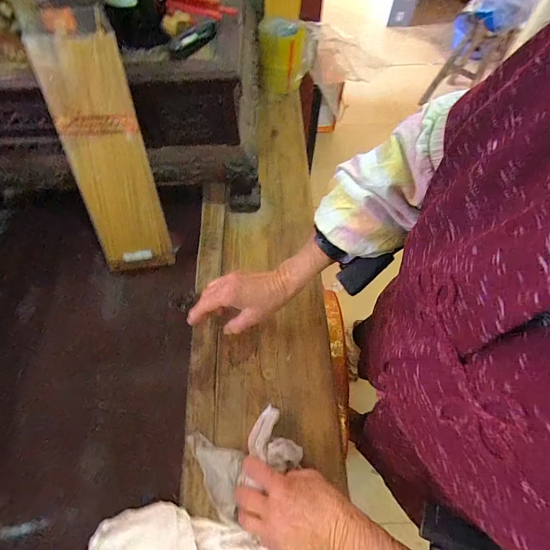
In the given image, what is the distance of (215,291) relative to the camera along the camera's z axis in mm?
410

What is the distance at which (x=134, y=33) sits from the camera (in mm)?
422

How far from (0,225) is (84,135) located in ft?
1.149

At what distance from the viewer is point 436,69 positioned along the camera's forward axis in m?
1.890

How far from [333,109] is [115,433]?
177.7 centimetres

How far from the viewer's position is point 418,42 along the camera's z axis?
222.7 cm

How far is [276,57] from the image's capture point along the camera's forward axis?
2.658 feet

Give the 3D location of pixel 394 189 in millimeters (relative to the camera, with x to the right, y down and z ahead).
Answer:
(115, -83, 309)

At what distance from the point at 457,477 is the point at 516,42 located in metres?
1.882

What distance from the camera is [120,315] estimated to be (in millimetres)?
520

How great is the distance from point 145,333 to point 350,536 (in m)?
0.385

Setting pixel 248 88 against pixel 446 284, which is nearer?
pixel 446 284

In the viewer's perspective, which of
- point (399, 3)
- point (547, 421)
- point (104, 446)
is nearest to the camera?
point (547, 421)

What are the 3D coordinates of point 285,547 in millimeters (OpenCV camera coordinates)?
(10, 265, 318)

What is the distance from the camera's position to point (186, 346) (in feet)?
1.714

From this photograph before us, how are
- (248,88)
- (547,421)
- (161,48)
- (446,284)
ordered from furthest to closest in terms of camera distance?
(248,88) > (161,48) > (446,284) > (547,421)

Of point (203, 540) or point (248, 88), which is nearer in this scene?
point (203, 540)

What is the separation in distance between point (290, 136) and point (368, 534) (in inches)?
30.18

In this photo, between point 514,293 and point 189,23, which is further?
point 189,23

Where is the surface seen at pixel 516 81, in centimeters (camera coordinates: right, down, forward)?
(14.4, -11.5, 19.0)

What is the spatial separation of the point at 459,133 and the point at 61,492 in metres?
0.601

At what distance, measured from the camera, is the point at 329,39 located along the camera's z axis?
0.700 meters

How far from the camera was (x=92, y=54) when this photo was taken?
36.1 cm
